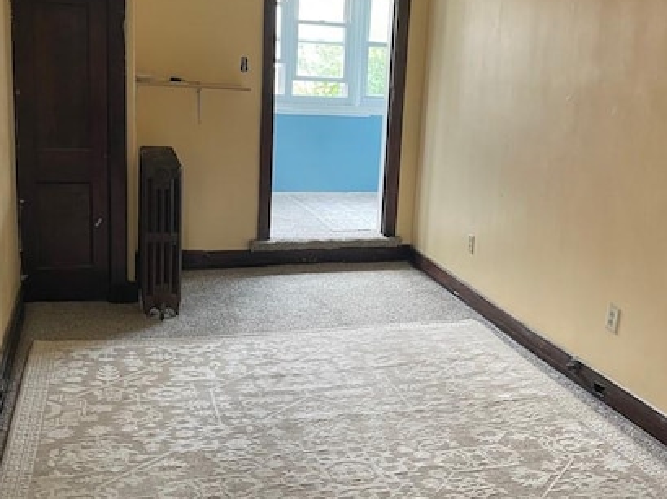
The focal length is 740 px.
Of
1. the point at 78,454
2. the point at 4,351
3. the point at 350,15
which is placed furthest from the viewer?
the point at 350,15

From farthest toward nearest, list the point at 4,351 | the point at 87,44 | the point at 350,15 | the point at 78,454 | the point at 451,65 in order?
the point at 350,15, the point at 451,65, the point at 87,44, the point at 4,351, the point at 78,454

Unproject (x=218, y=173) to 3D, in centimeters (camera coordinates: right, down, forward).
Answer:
(-72, -49, 472)

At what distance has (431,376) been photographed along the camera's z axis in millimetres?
3280

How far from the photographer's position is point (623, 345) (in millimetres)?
2987

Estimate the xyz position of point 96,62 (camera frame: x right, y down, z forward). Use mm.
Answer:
(-1188, -946, 3743)

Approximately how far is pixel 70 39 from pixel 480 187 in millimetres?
2300

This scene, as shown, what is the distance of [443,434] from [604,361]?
2.74 feet

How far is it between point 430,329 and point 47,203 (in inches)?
81.4

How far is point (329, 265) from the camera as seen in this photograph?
197 inches

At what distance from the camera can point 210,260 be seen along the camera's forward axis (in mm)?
4841

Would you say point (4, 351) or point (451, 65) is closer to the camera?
point (4, 351)

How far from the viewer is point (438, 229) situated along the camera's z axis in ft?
15.6

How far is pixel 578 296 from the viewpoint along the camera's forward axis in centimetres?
328

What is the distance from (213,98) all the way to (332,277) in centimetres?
135

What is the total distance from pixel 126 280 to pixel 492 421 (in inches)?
84.7

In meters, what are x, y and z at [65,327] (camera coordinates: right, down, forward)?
(-1.29, 0.37, 3.70)

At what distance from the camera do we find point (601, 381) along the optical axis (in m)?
3.12

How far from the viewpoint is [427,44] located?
190 inches

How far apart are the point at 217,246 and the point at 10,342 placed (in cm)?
172

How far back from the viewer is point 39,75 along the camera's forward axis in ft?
12.1
